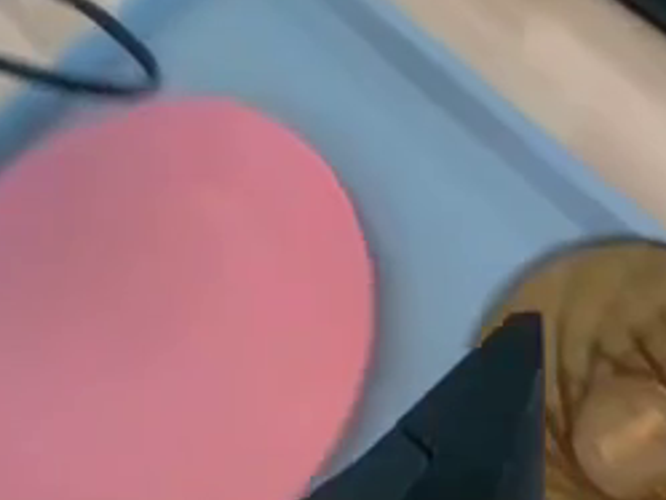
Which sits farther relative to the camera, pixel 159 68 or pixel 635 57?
pixel 159 68

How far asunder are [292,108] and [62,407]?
0.193 m

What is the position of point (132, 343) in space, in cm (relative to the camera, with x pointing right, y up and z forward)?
(-9.7, -4.7, 46.9)

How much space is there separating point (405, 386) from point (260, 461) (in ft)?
0.249

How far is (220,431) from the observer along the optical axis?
0.440 m

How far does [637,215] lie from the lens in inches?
15.90

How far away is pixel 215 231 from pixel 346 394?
11.4cm

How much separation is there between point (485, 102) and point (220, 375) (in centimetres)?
19.2

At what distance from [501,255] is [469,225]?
0.076 ft

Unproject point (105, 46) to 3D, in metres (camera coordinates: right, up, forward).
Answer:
(-0.127, 0.118, 0.530)

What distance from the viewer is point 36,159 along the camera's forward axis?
0.534m

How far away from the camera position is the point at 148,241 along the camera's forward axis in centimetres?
48.3

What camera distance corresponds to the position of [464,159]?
1.473 ft

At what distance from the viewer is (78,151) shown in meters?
0.527

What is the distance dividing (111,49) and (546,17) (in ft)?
0.827

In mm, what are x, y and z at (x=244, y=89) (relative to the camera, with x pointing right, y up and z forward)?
(-47, 91, 508)

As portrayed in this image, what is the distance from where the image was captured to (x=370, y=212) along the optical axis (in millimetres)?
457

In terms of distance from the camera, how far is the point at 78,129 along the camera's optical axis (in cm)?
53.3

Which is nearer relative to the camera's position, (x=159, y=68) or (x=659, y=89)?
(x=659, y=89)

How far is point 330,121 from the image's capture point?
482 mm

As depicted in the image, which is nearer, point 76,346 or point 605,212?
point 605,212
